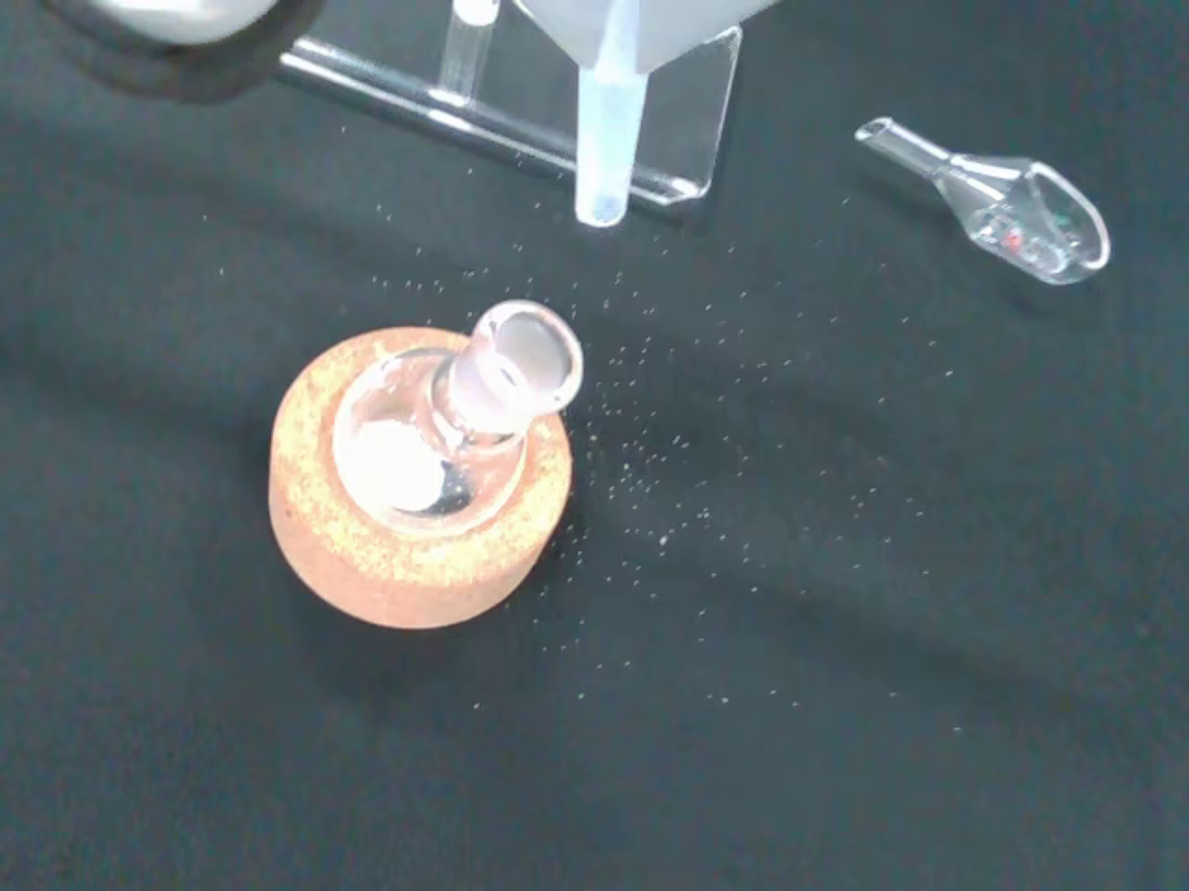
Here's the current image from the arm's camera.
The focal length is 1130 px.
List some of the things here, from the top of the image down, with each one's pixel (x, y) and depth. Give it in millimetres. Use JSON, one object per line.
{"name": "clear acrylic stand", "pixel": [478, 73], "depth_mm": 414}
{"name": "glass weighing funnel", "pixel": [1022, 212], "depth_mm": 447}
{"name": "cork ring stand", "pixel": [366, 570], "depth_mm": 281}

